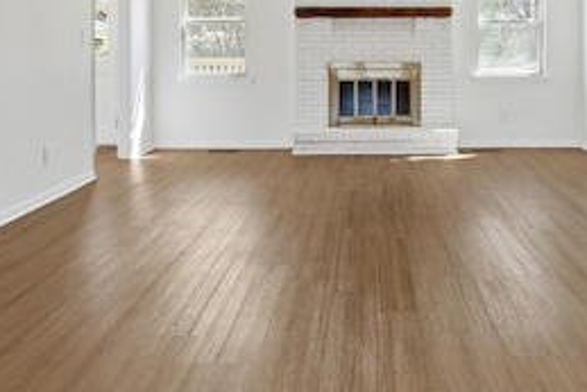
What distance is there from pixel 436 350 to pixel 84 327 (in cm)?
141

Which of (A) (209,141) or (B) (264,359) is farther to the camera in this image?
(A) (209,141)

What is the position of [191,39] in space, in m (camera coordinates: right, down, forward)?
(-1.13, -1.77, 8.67)

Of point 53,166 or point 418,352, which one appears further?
point 53,166

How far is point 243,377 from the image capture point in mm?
2712

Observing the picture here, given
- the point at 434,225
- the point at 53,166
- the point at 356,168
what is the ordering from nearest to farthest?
1. the point at 434,225
2. the point at 53,166
3. the point at 356,168

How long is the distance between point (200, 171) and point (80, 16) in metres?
1.80

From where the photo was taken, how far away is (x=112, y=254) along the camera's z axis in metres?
4.41

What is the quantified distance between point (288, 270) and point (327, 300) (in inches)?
21.3

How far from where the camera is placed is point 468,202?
18.4ft

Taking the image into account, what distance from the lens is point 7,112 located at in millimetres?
5262

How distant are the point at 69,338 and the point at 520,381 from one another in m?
1.71

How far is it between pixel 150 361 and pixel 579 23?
6941 millimetres

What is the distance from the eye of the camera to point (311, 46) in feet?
27.4

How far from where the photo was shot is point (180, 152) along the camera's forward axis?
8651mm

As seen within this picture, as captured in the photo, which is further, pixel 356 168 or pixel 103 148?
pixel 103 148

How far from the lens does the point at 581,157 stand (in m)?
7.68

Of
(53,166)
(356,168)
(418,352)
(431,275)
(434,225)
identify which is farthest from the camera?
(356,168)

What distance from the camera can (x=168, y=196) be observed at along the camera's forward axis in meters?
6.17

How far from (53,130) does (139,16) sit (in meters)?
2.63

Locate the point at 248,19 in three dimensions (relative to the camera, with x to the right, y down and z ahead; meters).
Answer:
(-0.50, -2.00, 8.56)

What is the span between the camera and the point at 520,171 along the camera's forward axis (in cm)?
697

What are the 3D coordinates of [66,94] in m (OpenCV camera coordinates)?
(-1.76, -0.82, 6.25)
